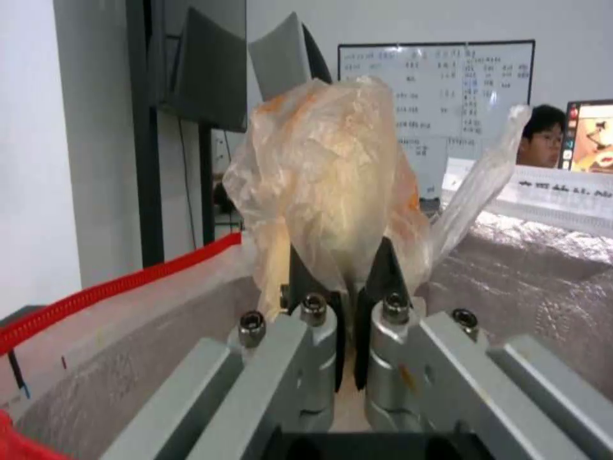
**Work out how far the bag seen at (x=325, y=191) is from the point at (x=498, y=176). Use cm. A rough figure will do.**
around 7 centimeters

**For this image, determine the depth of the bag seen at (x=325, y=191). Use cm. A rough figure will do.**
around 12 centimeters

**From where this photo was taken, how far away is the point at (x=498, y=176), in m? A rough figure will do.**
around 0.13 meters

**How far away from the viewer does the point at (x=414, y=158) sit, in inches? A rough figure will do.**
around 108 inches

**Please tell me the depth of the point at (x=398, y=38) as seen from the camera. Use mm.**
around 2667 millimeters

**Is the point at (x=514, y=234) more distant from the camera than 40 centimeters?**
no

